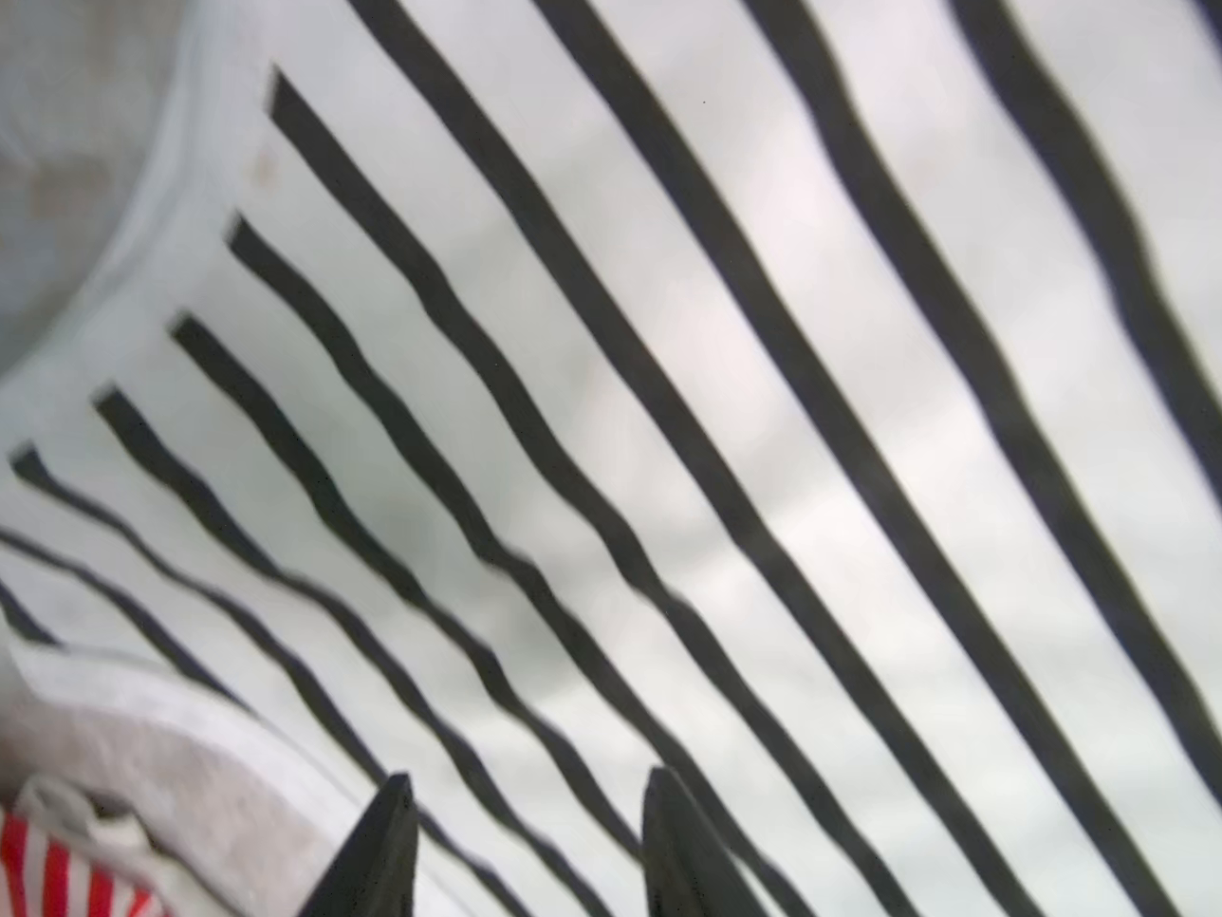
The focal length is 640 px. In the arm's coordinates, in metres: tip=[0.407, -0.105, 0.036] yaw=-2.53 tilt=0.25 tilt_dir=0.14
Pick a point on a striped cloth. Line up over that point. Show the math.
Striped cloth: pixel (752, 342)
Going straight down, the gripper lands at: (556, 673)
Offset right in the image ≈ 0.028 m
Offset up in the image ≈ 0.061 m
Image right, in the arm's axes = (cos(yaw), sin(yaw)) = (cos(-2.53), sin(-2.53)) = (-0.819, -0.574)
Image up, in the arm's axes = (-sin(yaw), cos(yaw)) = (0.574, -0.819)
Move = offset right × image right + offset up × image up = 0.028 × (-0.819, -0.574) + 0.061 × (0.574, -0.819) = (0.012, -0.066) m
New position = tip + move = (0.407, -0.105) + (0.012, -0.066) = (0.419, -0.171) m
Distance to move = √(0.012² + (-0.066)²) = 0.067 m
Lined up to begin with (within 0.02 m)? 0.067 ≥ 0.02, so no
